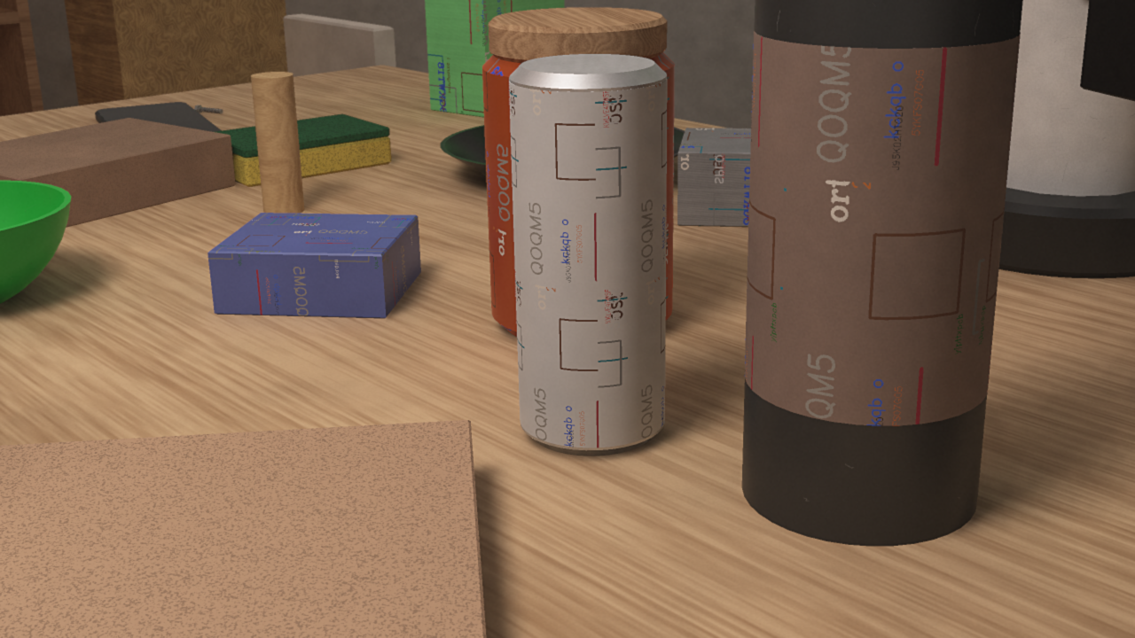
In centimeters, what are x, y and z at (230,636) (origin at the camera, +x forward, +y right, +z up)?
(33.1, -8.3, -7.8)

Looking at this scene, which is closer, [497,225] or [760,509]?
[760,509]

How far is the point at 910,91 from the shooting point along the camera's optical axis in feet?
1.196

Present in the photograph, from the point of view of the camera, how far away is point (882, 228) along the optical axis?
37.8cm

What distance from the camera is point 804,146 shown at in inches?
14.98

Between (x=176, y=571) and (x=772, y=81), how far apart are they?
0.214m

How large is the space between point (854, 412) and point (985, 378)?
4.7 centimetres

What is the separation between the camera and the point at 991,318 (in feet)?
1.334

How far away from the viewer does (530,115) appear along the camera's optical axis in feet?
1.441

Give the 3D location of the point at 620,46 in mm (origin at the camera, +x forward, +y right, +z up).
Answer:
(536, 21, 108)

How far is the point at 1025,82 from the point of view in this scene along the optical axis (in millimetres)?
666

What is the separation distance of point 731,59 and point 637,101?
2810 millimetres

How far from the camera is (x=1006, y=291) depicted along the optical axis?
64.1cm

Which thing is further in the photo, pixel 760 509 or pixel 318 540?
pixel 760 509

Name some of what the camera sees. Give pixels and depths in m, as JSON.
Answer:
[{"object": "cylinder", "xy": [277, 142], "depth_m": 0.783}]

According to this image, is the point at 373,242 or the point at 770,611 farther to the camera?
the point at 373,242

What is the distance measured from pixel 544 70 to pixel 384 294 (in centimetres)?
20.3

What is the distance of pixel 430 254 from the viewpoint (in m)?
0.716
